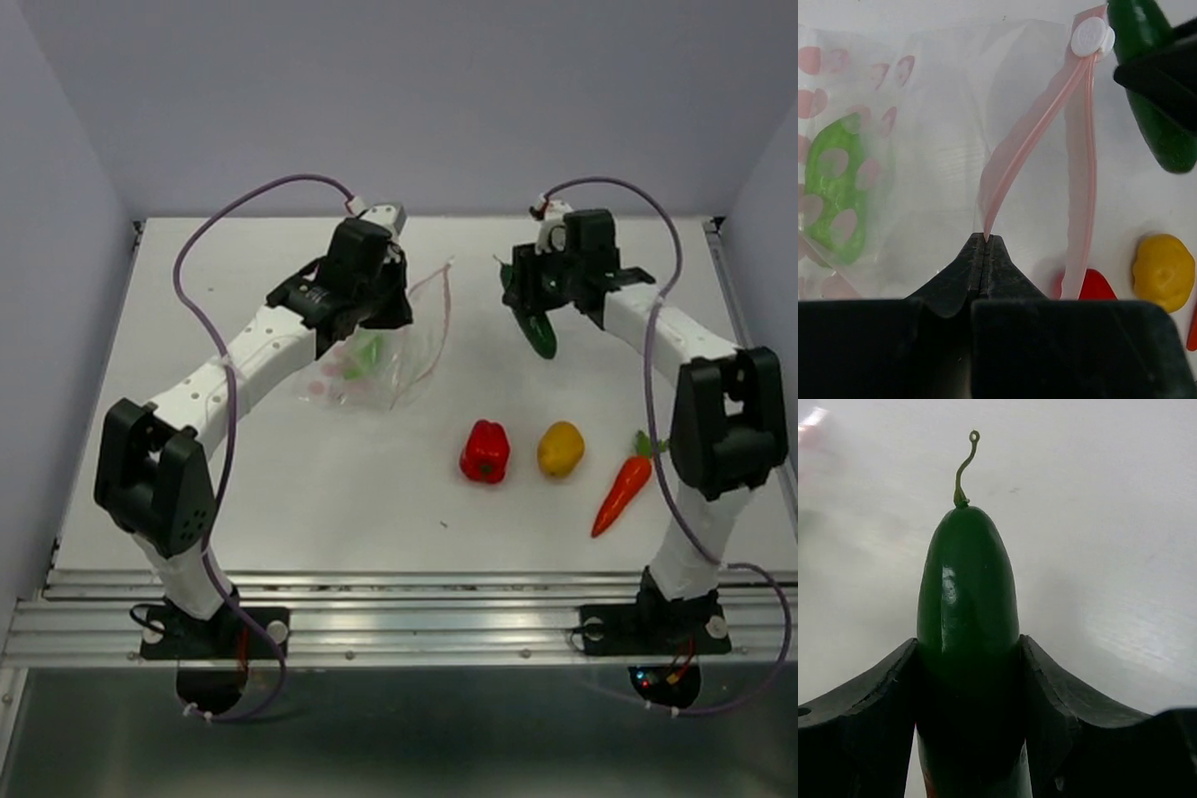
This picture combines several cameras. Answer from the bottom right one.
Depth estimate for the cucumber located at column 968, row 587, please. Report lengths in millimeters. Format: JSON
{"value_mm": 113}
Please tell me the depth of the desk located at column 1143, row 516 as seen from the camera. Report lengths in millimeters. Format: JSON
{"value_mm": 243}
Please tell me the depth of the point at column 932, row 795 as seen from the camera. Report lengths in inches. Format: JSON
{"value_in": 4.8}
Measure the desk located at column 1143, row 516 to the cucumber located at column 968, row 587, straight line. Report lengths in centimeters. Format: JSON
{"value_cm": 17.6}
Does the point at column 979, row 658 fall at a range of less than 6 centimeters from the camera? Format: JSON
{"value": false}
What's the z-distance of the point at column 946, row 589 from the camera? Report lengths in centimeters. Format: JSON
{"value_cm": 11.4}
